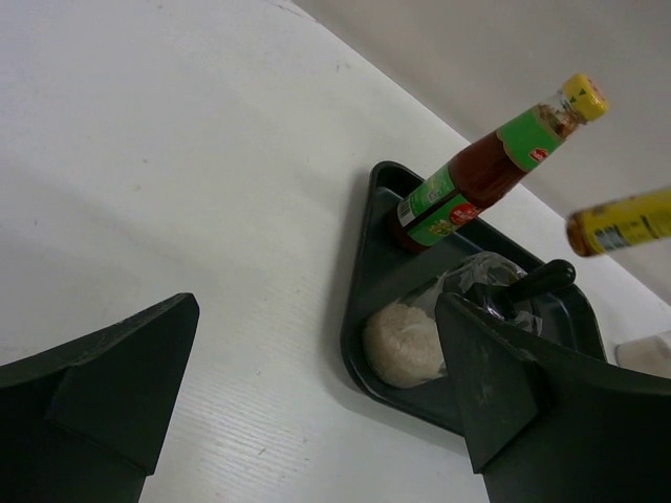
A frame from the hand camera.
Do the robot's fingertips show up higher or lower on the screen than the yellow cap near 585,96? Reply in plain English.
In the photo, the robot's fingertips appear lower than the yellow cap near 585,96.

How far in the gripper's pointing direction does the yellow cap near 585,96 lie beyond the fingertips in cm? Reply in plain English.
The axial distance from the jaws to the yellow cap near 585,96 is 16.6 cm.

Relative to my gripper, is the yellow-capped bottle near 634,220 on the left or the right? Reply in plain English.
The yellow-capped bottle near 634,220 lies to the gripper's right.

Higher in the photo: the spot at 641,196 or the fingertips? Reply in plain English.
The spot at 641,196 is higher in the photo.

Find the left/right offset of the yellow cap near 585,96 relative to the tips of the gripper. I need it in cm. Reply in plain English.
Measured left/right from the fingertips, the yellow cap near 585,96 sits 17.3 cm to the right.

